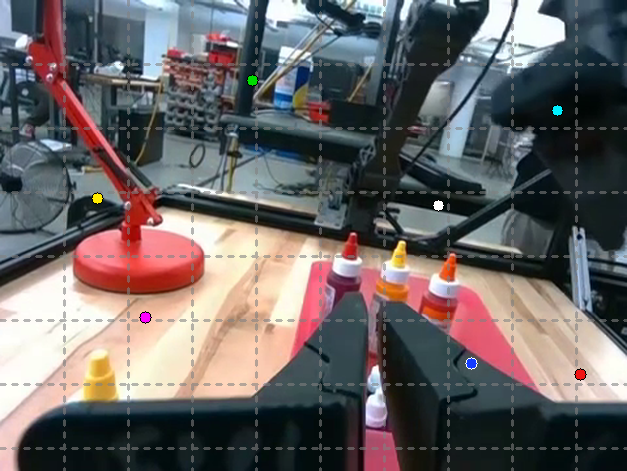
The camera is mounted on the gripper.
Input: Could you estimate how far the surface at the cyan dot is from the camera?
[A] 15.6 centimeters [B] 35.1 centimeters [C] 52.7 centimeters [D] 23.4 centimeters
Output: [D] 23.4 centimeters
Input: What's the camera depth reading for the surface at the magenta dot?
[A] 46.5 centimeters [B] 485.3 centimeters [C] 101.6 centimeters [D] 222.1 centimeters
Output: [A] 46.5 centimeters
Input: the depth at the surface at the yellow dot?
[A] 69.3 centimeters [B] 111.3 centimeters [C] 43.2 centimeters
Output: [A] 69.3 centimeters
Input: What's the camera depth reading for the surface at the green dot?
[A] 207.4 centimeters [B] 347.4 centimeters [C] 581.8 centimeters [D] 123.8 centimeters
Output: [D] 123.8 centimeters
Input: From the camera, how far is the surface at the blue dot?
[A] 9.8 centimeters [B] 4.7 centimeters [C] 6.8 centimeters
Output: [C] 6.8 centimeters
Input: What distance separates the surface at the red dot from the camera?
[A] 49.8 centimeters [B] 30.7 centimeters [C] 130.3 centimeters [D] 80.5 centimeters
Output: [A] 49.8 centimeters
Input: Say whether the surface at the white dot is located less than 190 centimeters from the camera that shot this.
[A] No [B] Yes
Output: [B] Yes
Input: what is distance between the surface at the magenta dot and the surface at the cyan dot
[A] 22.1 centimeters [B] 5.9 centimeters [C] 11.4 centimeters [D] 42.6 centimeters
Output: [D] 42.6 centimeters
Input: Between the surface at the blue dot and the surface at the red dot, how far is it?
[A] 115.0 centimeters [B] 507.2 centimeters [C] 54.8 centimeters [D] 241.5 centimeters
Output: [C] 54.8 centimeters
